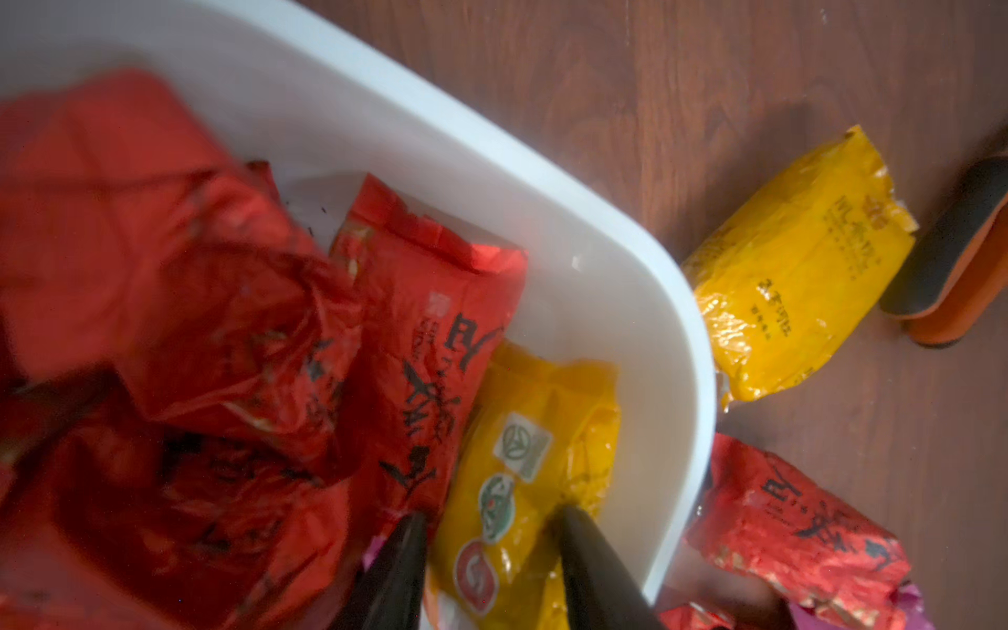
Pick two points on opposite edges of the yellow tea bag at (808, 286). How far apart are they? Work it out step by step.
Physical size ≈ 6.7 cm
Opposite edges: (743, 205), (848, 335)
Apparent size = √((848 - 743)² + (335 - 205)²) = 167 px
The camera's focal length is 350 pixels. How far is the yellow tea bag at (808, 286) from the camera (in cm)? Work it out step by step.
Distance = focal length · physical size / apparent size = 350 · 6.7 / 167 = 14.0 cm
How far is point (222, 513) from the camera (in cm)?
7.9
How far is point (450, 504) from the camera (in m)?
0.096
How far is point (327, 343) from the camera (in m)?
0.086
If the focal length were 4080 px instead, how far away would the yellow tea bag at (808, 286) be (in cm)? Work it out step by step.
Distance = focal length · physical size / apparent size = 4080 · 6.7 / 167 = 163.7 cm
